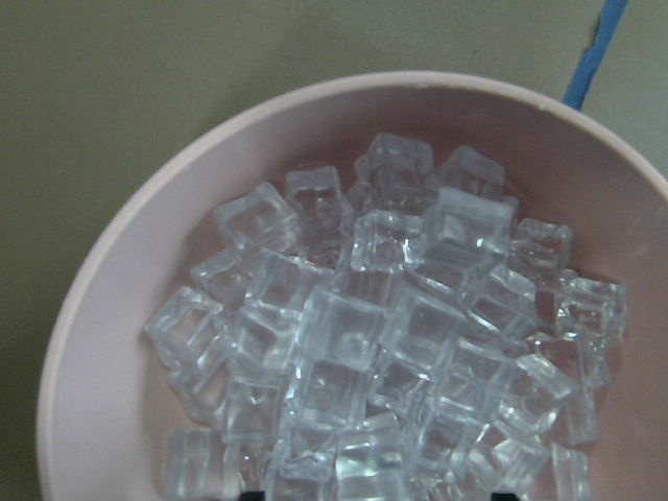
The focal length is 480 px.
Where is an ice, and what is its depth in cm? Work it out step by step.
Pixel: (339, 331)
Endpoints: (302, 318), (377, 342)
Size in the image = √((377 - 302)² + (342 - 318)²) = 79 px
Physical size ≈ 2.7 cm
Depth = focal length · physical size / size in the image = 480 · 2.7 / 79 = 16.4 cm
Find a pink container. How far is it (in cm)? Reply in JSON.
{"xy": [110, 411], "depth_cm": 15.6}
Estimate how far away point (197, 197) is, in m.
0.15
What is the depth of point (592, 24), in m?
0.22
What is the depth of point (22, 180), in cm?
21.2
